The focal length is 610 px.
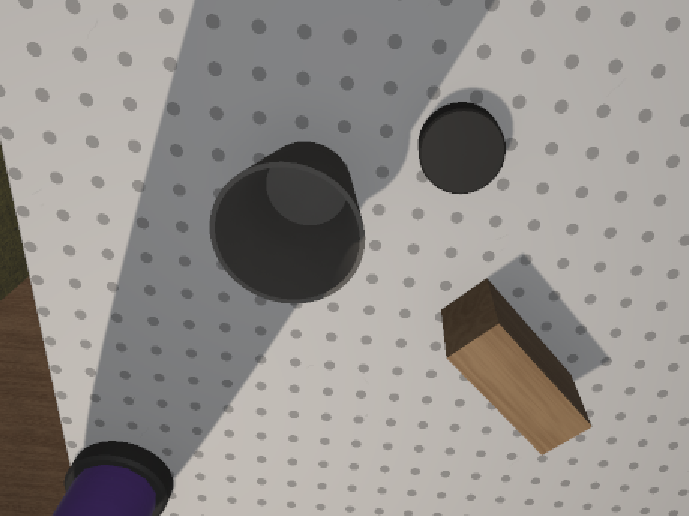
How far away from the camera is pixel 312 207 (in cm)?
42.7

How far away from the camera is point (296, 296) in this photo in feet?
1.210

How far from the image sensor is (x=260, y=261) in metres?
0.385

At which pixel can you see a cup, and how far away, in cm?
(290, 225), 42.8 cm

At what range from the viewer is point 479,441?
1.695 ft

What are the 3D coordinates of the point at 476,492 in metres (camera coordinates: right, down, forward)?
(0.123, 0.218, 0.544)

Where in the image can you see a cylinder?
(461,147)

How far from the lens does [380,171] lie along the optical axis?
415mm

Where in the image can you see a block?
[512,368]

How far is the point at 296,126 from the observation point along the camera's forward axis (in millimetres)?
407

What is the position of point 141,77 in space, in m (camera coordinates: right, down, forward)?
(-0.127, -0.114, 0.402)

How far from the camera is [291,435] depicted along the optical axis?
0.529 m

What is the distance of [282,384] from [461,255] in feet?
0.608

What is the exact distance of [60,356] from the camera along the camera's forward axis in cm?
50.8

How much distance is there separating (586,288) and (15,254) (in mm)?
897
